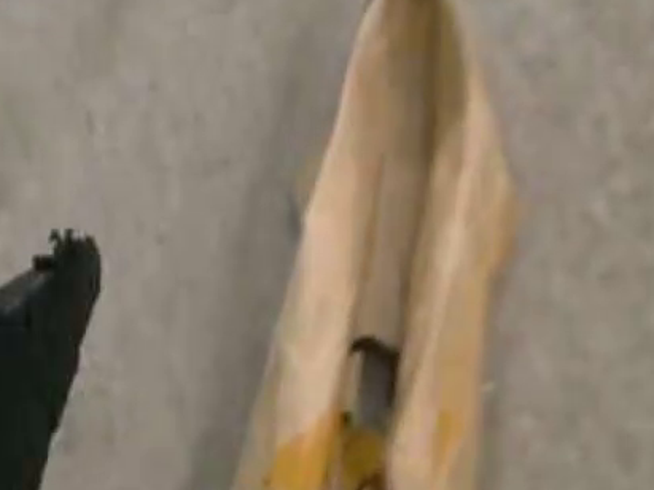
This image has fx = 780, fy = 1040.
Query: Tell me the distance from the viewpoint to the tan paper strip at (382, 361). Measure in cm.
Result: approximately 21.0cm
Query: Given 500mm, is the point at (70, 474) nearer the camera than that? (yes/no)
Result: yes
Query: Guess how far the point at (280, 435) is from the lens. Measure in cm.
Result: approximately 18.7cm
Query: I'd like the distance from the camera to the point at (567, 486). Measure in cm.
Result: approximately 24.4cm
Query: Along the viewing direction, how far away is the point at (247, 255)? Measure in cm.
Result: approximately 25.6cm
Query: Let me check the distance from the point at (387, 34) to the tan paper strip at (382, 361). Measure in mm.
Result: approximately 74mm
